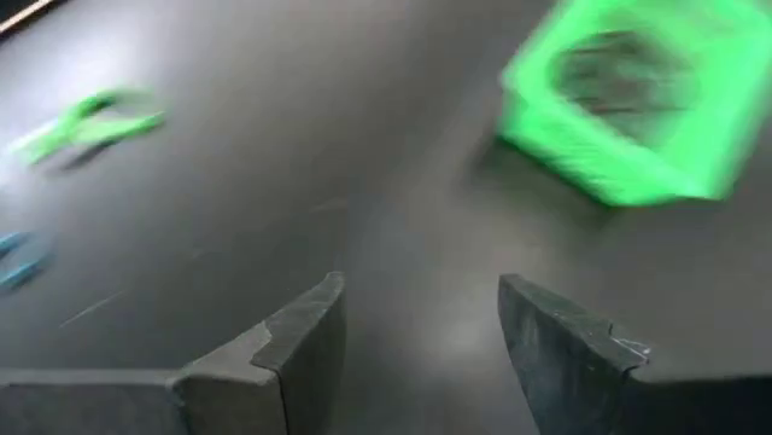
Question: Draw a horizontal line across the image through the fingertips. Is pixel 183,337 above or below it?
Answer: below

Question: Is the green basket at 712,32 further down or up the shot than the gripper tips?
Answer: up

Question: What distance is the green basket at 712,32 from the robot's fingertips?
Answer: 286 mm

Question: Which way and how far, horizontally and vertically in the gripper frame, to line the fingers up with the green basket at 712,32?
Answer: right 201 mm, up 86 mm

